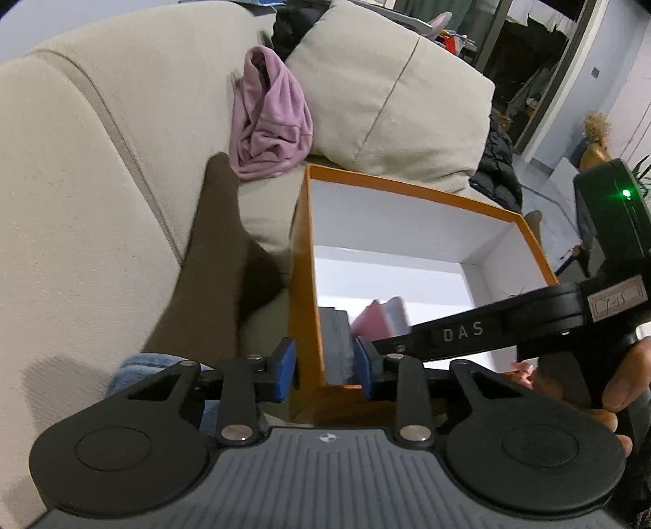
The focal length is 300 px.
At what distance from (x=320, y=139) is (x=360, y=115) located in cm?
7.8

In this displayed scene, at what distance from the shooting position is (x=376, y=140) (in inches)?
17.63

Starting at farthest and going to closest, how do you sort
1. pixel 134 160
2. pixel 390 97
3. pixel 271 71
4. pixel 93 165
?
pixel 390 97, pixel 271 71, pixel 134 160, pixel 93 165

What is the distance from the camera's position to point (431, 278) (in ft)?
1.231

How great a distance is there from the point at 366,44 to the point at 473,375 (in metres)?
0.575

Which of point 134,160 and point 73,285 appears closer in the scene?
point 73,285

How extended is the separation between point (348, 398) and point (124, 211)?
0.222 metres

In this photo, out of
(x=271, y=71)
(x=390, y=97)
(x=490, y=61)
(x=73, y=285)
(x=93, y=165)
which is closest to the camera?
(x=73, y=285)

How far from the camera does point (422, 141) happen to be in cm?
45.5

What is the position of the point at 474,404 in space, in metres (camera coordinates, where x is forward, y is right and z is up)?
(0.066, 0.037, -0.034)

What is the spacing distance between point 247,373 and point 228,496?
48 mm

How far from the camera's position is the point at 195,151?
1.034 feet

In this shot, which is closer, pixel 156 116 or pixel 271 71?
pixel 156 116

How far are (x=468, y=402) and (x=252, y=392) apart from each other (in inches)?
2.30

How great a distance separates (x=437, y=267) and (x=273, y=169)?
27.5cm

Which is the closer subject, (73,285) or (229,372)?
(229,372)

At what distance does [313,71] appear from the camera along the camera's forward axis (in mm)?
431

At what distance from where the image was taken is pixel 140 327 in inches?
8.43

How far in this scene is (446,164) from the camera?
469 millimetres

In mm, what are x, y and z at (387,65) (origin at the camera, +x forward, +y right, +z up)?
(444, 107, 367)

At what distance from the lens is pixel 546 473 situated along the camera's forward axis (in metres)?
0.038

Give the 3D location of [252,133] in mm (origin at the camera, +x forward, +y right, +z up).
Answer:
(406, -110, 204)

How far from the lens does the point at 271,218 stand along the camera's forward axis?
1.279 feet
